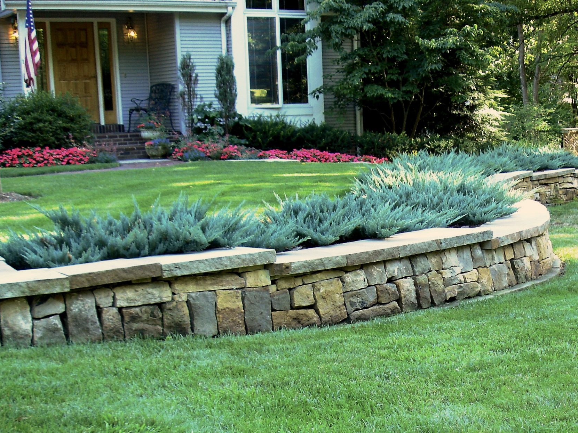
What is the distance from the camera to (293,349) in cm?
378

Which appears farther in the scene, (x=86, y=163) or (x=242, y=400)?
(x=86, y=163)

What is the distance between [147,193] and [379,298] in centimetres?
419

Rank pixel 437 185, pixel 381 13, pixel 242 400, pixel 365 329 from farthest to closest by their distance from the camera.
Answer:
pixel 381 13, pixel 437 185, pixel 365 329, pixel 242 400

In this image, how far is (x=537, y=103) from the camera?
77.0 ft

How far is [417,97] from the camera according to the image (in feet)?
57.7

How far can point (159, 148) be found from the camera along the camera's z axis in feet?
46.2

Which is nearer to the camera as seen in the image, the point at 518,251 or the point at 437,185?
the point at 518,251

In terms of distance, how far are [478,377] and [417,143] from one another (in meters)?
13.3

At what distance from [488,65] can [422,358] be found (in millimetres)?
13851

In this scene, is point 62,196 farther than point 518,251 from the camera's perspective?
Yes

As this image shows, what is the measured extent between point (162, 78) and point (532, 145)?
865 cm

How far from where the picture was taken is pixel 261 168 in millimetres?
10611

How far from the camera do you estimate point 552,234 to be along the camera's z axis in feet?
27.2

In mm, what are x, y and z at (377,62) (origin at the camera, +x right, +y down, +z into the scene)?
(2146, -3723, 16013)

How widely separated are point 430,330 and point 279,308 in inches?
39.4

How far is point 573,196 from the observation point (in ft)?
37.1

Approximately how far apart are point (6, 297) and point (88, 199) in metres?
4.46

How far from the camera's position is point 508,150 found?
11895 mm

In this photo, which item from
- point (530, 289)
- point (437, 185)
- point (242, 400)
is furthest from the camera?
point (437, 185)

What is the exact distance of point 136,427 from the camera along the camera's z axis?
262 cm

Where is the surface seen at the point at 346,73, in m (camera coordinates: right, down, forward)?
(1.41, -3.53, 16.37)

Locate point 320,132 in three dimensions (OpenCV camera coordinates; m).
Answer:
(0.75, -1.98, 15.59)
